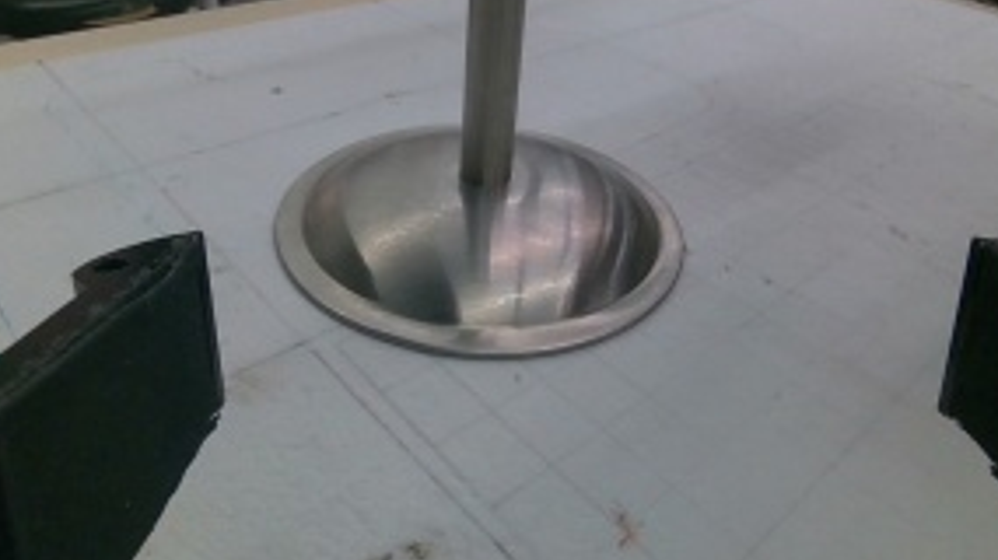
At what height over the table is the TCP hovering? 88 millimeters
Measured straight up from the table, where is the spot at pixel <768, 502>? 0 millimeters
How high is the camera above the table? 153 millimeters
